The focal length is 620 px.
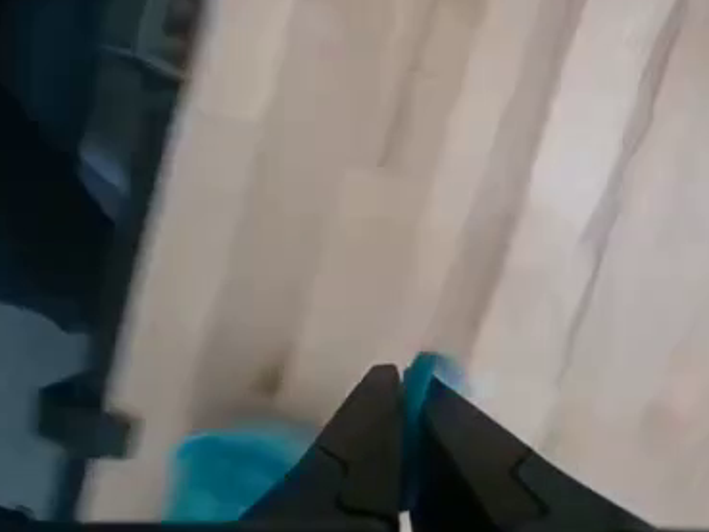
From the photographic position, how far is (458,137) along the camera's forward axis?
311mm

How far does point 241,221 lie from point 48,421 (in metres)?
0.156

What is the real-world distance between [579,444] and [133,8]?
0.974 ft

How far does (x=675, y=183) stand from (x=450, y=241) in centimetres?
11.1

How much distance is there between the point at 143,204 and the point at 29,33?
0.451 metres

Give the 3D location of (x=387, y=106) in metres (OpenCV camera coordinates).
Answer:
(0.016, -0.079, 0.312)

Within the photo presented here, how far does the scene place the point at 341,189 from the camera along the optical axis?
12.52 inches

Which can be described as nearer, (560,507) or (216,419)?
(560,507)

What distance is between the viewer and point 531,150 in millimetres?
308

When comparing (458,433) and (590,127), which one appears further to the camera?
(590,127)

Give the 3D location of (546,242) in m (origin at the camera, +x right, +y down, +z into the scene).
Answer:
(0.096, -0.011, 0.312)

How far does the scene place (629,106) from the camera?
302 millimetres

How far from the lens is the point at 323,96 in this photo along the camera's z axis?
0.314 m

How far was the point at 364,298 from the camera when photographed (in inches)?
12.70

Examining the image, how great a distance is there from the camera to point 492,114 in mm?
308

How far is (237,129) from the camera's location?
31.9 centimetres

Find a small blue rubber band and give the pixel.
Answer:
[427, 377]

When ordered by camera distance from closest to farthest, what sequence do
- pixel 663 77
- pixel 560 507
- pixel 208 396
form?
pixel 560 507 → pixel 663 77 → pixel 208 396
